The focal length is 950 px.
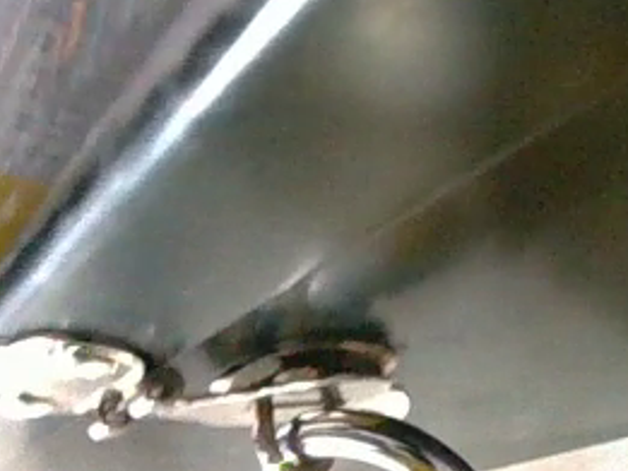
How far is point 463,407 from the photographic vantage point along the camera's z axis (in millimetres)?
111

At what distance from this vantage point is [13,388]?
89mm

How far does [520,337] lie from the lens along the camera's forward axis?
8.7 cm

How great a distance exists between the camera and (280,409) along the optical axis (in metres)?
0.097

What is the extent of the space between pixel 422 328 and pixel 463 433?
4.4cm

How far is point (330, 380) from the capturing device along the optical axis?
0.308ft

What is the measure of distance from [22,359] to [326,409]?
0.030 meters

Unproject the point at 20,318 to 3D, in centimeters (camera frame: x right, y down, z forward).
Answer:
(-2.2, 0.6, 7.8)

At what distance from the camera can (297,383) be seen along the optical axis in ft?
0.307

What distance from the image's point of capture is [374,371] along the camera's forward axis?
9.4 centimetres

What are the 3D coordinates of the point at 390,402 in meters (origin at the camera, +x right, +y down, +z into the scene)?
(0.009, 0.018, 0.103)

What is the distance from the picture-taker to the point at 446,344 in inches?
3.52
